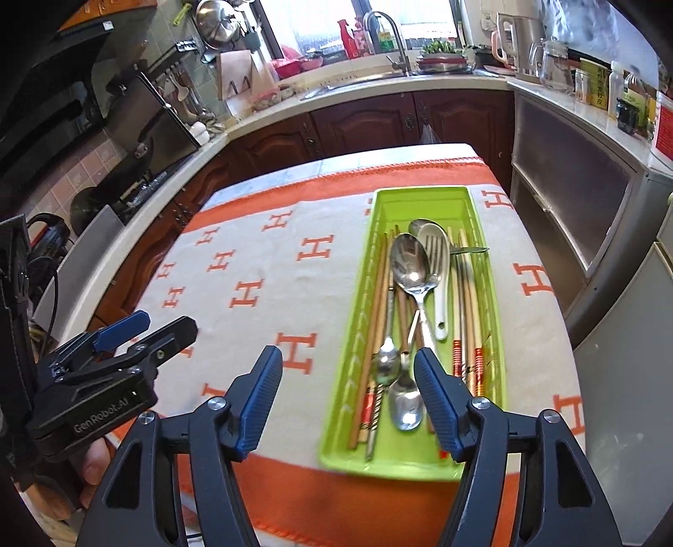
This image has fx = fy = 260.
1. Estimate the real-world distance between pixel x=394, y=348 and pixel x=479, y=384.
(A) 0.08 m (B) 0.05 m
A
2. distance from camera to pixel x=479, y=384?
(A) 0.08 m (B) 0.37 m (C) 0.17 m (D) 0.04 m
C
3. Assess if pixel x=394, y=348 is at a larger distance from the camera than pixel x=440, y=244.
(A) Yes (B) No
B
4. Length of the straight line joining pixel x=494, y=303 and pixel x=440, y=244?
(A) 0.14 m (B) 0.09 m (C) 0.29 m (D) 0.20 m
B
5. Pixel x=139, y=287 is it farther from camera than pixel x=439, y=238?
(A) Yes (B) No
A
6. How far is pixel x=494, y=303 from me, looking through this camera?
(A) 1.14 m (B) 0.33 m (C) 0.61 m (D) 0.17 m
D
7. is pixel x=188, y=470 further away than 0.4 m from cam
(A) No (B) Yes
A
